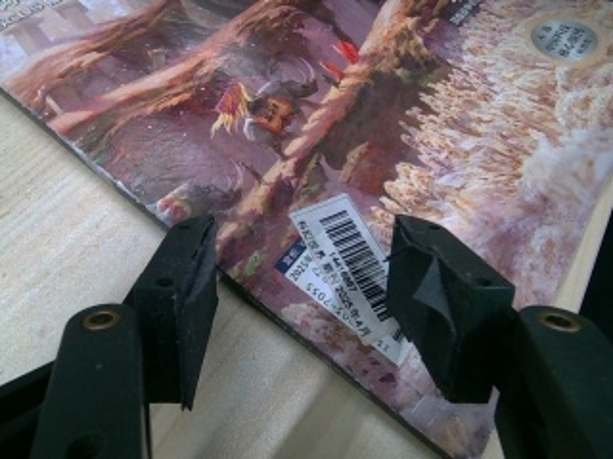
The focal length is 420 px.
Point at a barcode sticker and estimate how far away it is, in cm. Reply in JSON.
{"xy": [340, 241], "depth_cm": 11.7}
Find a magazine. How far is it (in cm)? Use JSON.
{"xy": [305, 119], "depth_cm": 13.3}
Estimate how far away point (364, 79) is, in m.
0.143
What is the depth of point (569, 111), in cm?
14.9
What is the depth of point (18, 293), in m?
0.104
